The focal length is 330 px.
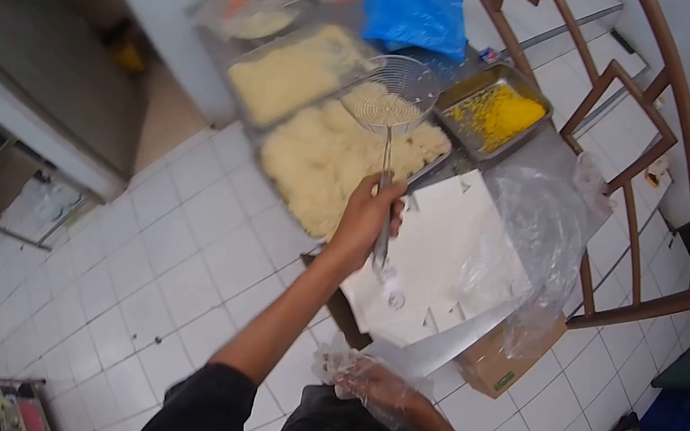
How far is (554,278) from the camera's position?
550 millimetres

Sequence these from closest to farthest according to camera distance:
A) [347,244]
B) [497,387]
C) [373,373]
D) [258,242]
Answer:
[347,244]
[373,373]
[497,387]
[258,242]

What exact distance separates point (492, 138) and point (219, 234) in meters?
1.361

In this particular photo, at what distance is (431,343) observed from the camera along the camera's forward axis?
610 millimetres

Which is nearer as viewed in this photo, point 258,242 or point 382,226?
point 382,226

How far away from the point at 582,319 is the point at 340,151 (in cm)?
119.7

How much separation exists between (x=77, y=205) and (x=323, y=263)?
2016 mm

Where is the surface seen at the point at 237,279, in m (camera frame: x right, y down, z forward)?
(-0.520, 0.314, 1.544)

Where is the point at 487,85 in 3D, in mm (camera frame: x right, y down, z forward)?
(401, -359, 819)

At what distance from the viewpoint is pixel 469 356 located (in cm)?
89.9

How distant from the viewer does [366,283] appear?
0.651m

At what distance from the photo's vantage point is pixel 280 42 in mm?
905

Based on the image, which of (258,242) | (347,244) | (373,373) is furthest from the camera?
(258,242)

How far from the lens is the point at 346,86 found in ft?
2.585

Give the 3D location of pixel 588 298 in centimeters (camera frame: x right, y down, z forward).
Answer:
(96.4, 32.1, 102.4)

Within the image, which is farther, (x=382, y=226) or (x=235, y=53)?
(x=235, y=53)

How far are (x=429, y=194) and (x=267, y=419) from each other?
129.5cm

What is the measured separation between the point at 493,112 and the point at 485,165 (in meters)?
0.164

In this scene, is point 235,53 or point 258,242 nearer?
point 235,53

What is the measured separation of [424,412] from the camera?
1.217 ft

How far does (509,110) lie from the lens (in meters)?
0.793

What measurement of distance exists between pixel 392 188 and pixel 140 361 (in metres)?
1.645

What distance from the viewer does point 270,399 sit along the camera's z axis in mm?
1363
